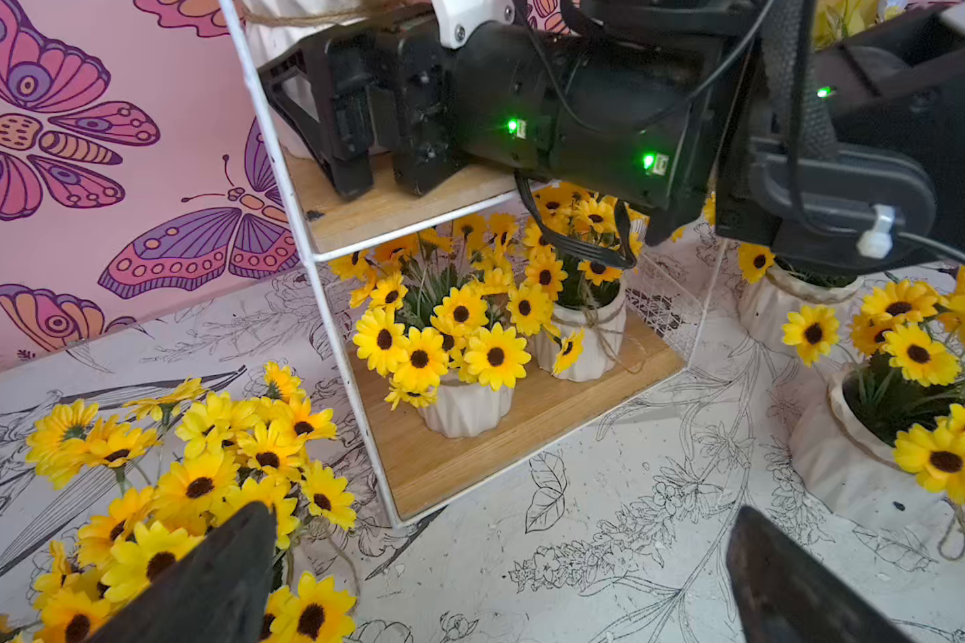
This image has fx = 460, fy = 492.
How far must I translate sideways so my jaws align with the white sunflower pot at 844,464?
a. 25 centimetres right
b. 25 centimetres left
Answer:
a. 25 centimetres right
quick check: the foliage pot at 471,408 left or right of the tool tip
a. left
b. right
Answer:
a. left
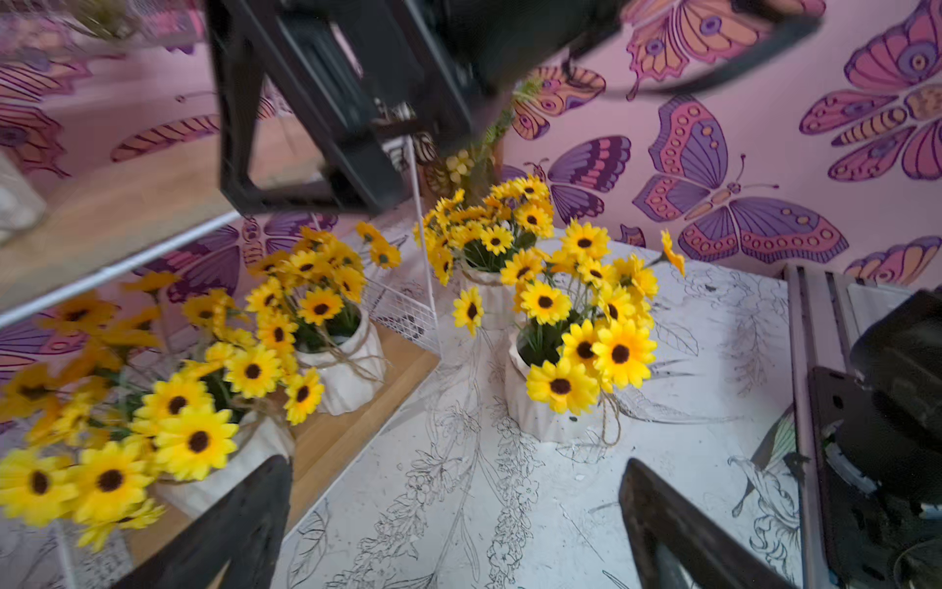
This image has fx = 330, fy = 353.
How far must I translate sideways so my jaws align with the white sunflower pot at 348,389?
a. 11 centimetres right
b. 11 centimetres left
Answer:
b. 11 centimetres left
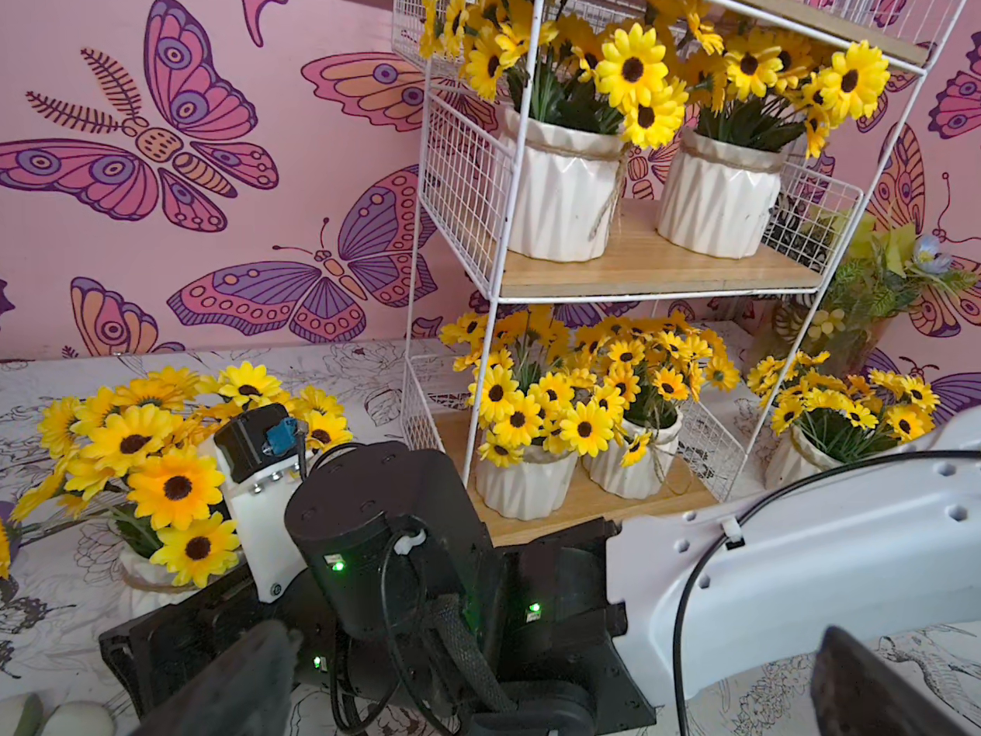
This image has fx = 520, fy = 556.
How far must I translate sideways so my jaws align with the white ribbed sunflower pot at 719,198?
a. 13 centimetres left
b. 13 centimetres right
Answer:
b. 13 centimetres right
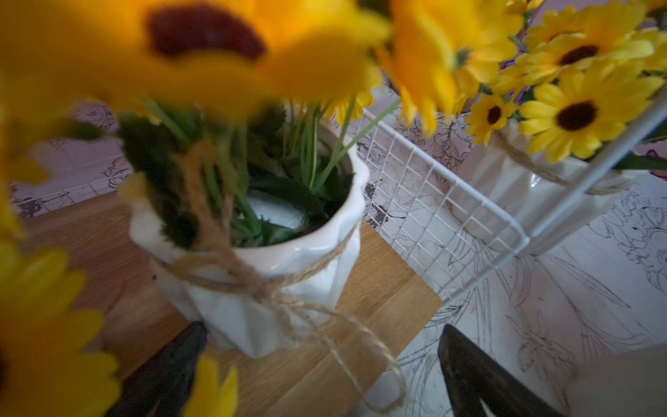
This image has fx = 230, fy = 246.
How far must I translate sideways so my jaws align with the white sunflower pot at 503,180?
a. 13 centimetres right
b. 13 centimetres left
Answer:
a. 13 centimetres right
